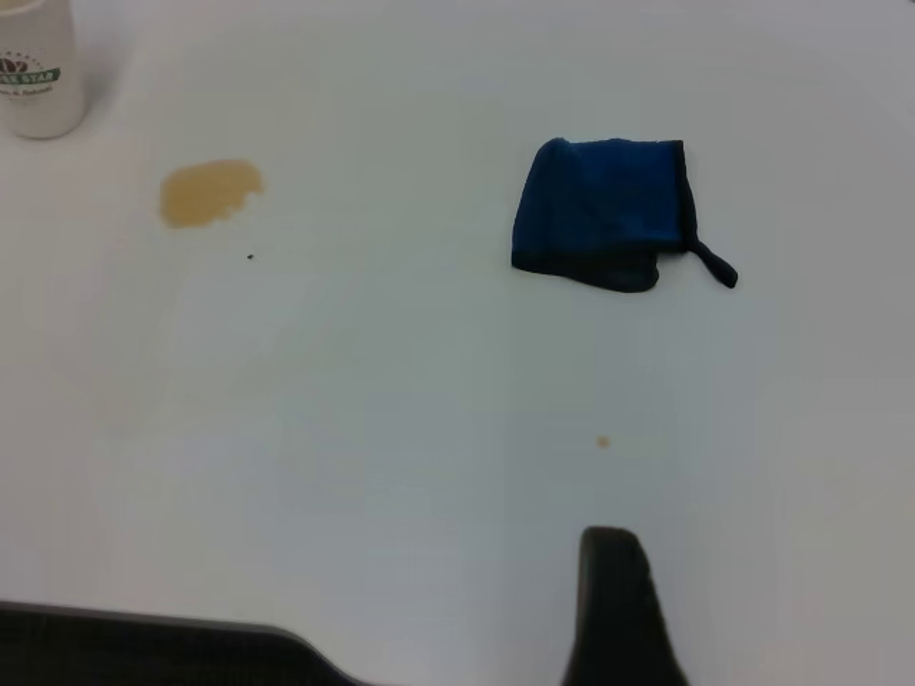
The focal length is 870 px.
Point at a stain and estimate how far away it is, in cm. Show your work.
Pixel: (202, 193)
Opposite edges: (160, 203), (262, 182)
Span in pixels = sqrt((262 - 160)**2 + (203 - 182)**2) = 104 px
True span ~ 7.2 cm
Distance = focal length * true span / span in pixels = 870 * 7.2 / 104 = 60.2 cm
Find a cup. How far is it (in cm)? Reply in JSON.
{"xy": [43, 96], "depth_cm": 61.6}
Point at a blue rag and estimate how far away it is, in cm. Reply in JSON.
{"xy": [605, 203], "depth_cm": 60.4}
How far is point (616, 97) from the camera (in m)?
0.678
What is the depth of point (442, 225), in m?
0.607
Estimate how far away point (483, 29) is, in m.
0.722
